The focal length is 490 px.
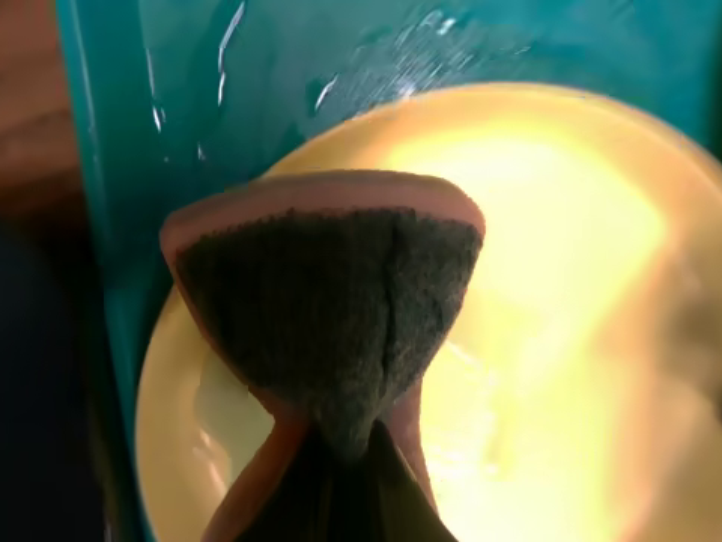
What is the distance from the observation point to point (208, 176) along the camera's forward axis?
13.1cm

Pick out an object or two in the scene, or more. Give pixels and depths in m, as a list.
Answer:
- pink sponge (330,301): 0.087 m

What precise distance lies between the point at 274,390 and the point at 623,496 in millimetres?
142

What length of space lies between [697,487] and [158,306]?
0.179m

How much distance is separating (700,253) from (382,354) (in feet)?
0.384

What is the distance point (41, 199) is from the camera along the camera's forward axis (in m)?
0.125

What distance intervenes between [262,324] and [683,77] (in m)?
0.142

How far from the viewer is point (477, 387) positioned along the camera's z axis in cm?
15.2

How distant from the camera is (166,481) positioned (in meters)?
0.131

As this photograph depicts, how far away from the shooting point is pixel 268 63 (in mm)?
127

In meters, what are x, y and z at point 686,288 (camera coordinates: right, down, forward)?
(0.100, 0.005, 0.152)

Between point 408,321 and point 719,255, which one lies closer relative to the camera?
point 408,321

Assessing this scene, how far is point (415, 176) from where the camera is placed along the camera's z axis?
0.423 feet

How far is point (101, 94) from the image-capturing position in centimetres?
11.8

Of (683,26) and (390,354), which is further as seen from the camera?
(683,26)

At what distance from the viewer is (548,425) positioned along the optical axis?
15.8 cm

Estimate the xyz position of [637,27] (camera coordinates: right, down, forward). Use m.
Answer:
(0.078, -0.069, 0.139)
